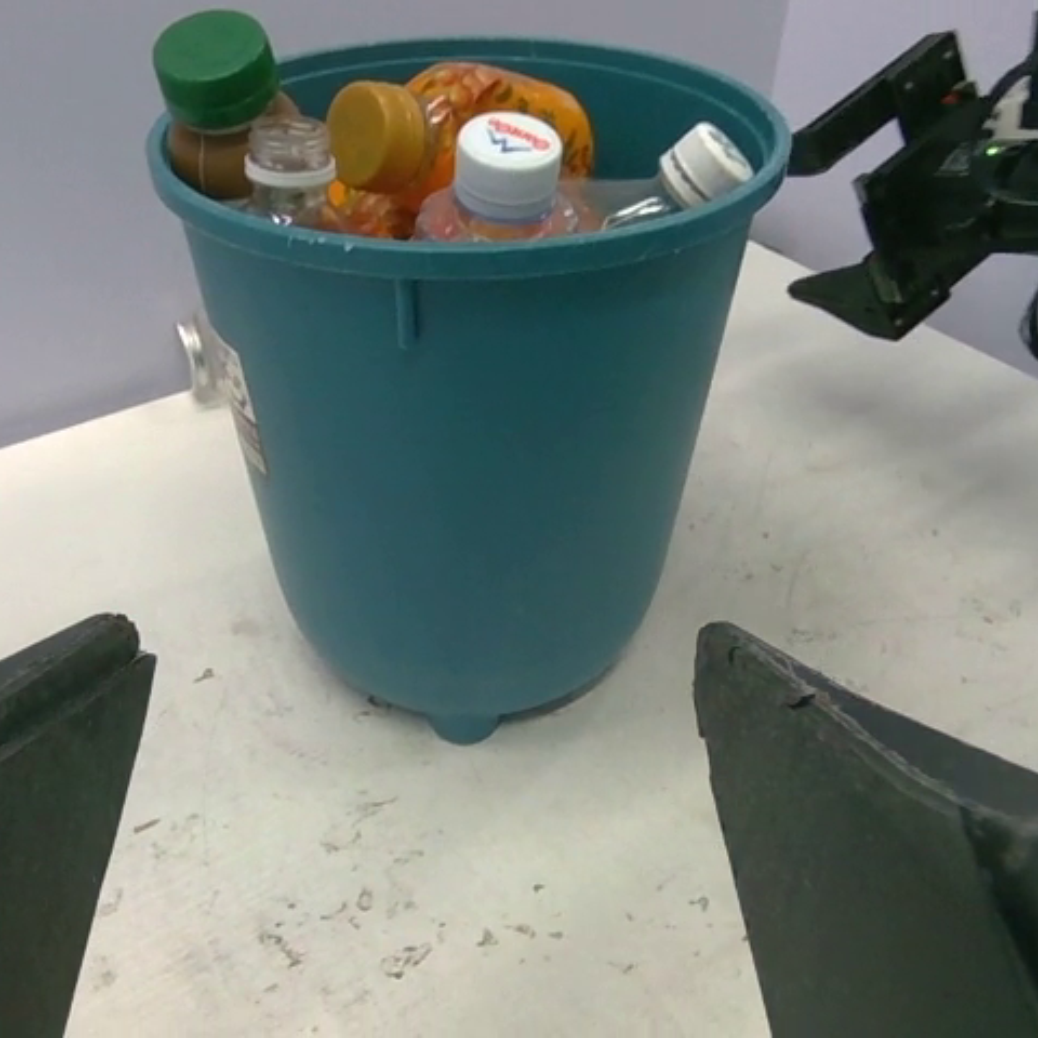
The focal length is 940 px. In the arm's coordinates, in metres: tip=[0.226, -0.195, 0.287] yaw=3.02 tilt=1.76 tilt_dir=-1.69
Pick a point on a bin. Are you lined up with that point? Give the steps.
Bin: at (474, 383)
Spot straight below the gripper: below the image
Offset right in the image ≈ 0.011 m
Offset up in the image ≈ 0.168 m
Image right, in the arm's axes = (cos(yaw), sin(yaw)) = (cos(3.02), sin(3.02)) = (-0.993, 0.121)
Image up, in the arm's axes = (-sin(yaw), cos(yaw)) = (-0.121, -0.993)
Move = offset right · image right + offset up · image up = 0.011 · (-0.993, 0.121) + 0.168 · (-0.121, -0.993) = (-0.031, -0.165) m
Goal = tip + move = (0.226, -0.195) + (-0.031, -0.165) = (0.195, -0.360) m
Distance to move = √((-0.031)² + (-0.165)²) = 0.168 m
Lined up (within 0.02 m)? 0.168 ≥ 0.02, so no
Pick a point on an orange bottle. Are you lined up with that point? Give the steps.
Orange bottle: at (396, 124)
Spot straight below the gripper: below the image
Offset right in the image ≈ -0.019 m
Offset up in the image ≈ 0.261 m
Image right, in the arm's axes = (cos(yaw), sin(yaw)) = (cos(3.02), sin(3.02)) = (-0.993, 0.121)
Image up, in the arm's axes = (-sin(yaw), cos(yaw)) = (-0.121, -0.993)
Move = offset right · image right + offset up · image up = -0.019 · (-0.993, 0.121) + 0.261 · (-0.121, -0.993) = (-0.013, -0.261) m
Goal = tip + move = (0.226, -0.195) + (-0.013, -0.261) = (0.213, -0.456) m
Distance to move = √((-0.013)² + (-0.261)²) = 0.261 m
Lined up (within 0.02 m)? 0.261 ≥ 0.02, so no
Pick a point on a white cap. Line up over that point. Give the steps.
White cap: at (507, 171)
Spot straight below the gripper: below the image
Offset right in the image ≈ 0.019 m
Offset up in the image ≈ 0.173 m
Image right, in the arm's axes = (cos(yaw), sin(yaw)) = (cos(3.02), sin(3.02)) = (-0.993, 0.121)
Image up, in the arm's axes = (-sin(yaw), cos(yaw)) = (-0.121, -0.993)
Move = offset right · image right + offset up · image up = 0.019 · (-0.993, 0.121) + 0.173 · (-0.121, -0.993) = (-0.040, -0.169) m
Goal = tip + move = (0.226, -0.195) + (-0.040, -0.169) = (0.186, -0.364) m
Distance to move = √((-0.040)² + (-0.169)²) = 0.174 m
Already lined up (within 0.02 m)? 0.174 ≥ 0.02, so no
